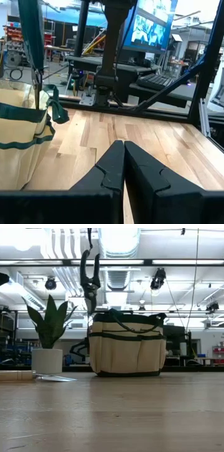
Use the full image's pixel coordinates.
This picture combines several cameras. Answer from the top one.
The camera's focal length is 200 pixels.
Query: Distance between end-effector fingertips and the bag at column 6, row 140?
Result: My estimate: 9.7 inches.
